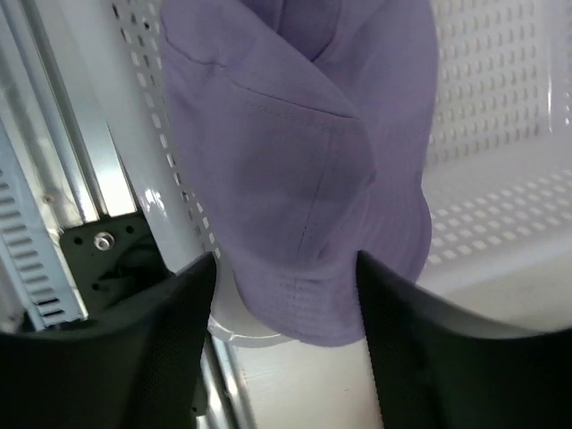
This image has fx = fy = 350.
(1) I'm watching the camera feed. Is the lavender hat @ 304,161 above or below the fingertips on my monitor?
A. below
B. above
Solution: B
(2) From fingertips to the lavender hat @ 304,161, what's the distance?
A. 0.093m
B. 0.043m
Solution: B
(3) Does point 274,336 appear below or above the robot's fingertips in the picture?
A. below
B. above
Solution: A
